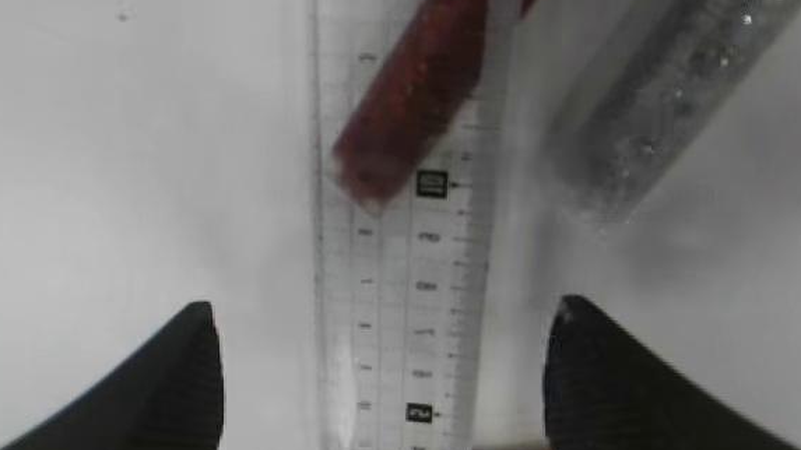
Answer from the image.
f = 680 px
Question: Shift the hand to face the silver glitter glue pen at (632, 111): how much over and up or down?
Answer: Right by 38 mm / up by 39 mm

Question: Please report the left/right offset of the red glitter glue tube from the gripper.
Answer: Right by 7 mm

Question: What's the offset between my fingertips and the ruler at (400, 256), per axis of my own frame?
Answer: Right by 4 mm / up by 12 mm / forward by 1 mm

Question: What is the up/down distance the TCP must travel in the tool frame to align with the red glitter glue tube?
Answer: Up by 45 mm

